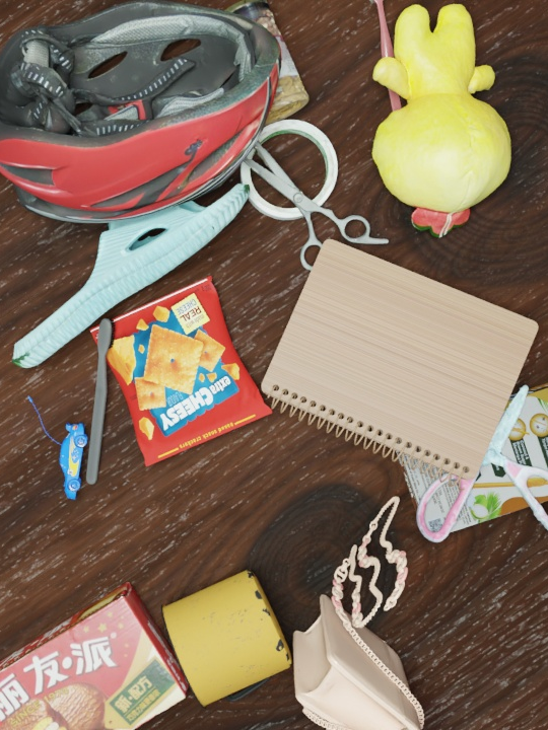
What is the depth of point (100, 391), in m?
0.892
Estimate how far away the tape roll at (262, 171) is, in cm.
90.2
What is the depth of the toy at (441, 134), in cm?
86.1
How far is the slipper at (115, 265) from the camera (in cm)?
86.4
